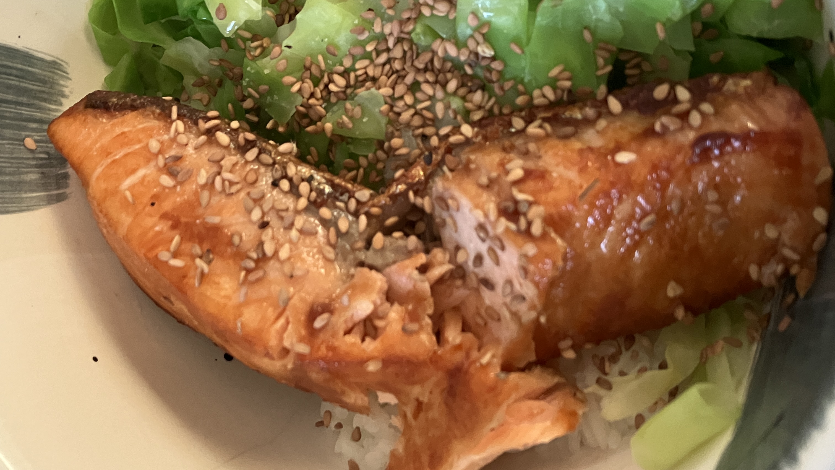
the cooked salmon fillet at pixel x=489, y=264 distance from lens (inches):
6.0
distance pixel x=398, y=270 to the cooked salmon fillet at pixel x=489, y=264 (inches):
0.6
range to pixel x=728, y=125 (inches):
5.7
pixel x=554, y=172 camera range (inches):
5.8
